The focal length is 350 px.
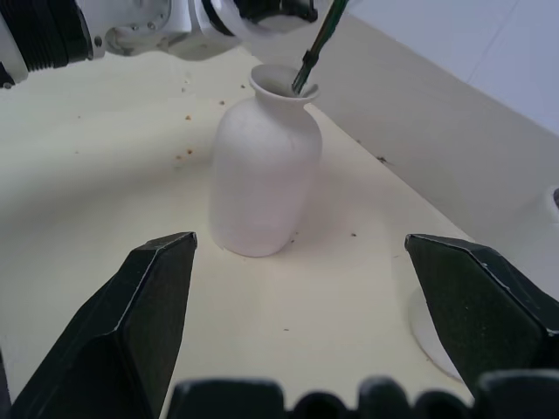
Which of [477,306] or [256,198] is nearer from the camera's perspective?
[477,306]

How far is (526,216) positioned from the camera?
0.647 ft

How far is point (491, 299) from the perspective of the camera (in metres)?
0.068

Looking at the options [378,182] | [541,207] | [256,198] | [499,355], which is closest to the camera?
[499,355]

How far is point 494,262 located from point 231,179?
190 mm

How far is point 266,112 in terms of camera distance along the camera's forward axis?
21.7 cm

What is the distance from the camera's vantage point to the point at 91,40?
0.213m

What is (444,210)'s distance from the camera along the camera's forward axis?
1.388 ft

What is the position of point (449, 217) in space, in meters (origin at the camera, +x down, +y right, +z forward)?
(0.012, 0.211, 0.415)

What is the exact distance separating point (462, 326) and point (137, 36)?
9.74 inches

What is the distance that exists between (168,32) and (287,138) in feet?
0.359

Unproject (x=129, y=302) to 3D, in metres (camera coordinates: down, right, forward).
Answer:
(0.017, -0.026, 0.062)

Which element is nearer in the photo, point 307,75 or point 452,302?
point 452,302

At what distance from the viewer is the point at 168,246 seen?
0.264ft

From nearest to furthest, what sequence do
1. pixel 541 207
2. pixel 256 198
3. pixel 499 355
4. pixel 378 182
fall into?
pixel 499 355, pixel 541 207, pixel 256 198, pixel 378 182

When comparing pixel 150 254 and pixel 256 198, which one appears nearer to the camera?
pixel 150 254

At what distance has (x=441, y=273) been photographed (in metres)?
0.085

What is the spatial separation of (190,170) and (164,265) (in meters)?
0.292

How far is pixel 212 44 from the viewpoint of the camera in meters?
0.252

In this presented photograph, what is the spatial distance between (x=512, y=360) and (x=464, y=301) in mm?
15

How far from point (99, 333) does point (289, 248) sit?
26.3cm

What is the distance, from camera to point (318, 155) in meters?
0.251

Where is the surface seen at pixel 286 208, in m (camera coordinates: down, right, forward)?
(0.000, 0.008, 0.258)
